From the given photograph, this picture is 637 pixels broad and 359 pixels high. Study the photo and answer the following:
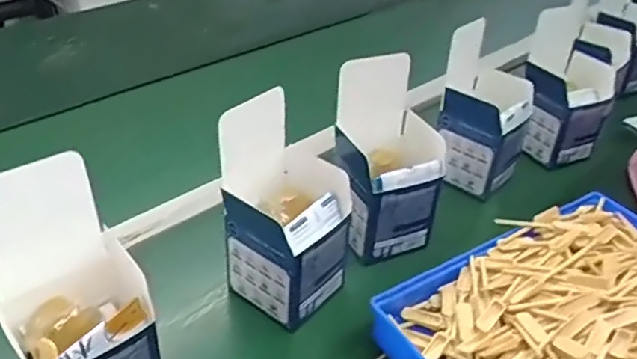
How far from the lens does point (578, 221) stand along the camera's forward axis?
0.599 meters

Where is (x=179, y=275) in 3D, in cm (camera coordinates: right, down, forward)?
(-13.6, 9.4, 57.7)

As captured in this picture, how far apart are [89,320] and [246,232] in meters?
0.141

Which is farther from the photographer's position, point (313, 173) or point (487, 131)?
point (487, 131)

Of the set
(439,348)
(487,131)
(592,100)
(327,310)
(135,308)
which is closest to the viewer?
(135,308)

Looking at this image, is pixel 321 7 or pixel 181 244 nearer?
pixel 181 244

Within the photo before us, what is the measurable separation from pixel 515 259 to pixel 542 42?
0.487 m

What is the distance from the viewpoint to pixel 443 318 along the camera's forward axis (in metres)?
0.508

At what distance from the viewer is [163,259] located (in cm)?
58.1

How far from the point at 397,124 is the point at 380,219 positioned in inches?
4.48

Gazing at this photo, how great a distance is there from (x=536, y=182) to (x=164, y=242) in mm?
537

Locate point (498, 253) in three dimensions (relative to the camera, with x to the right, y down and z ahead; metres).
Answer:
(0.169, 0.070, 0.553)

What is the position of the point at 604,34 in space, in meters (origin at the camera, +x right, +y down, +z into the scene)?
(0.412, -0.210, 0.849)

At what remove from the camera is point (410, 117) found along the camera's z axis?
613mm

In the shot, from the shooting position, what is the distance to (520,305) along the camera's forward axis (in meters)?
0.498

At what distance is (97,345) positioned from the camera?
38.9 cm

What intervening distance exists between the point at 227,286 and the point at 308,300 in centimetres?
8.2

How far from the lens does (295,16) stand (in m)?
1.792

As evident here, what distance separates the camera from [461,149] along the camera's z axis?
68.3 centimetres

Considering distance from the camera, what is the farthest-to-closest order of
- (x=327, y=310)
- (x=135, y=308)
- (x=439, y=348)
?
(x=327, y=310) → (x=439, y=348) → (x=135, y=308)

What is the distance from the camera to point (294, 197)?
0.530 m

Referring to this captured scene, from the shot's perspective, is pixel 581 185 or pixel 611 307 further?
pixel 581 185

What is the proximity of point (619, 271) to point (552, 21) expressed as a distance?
44.3 cm
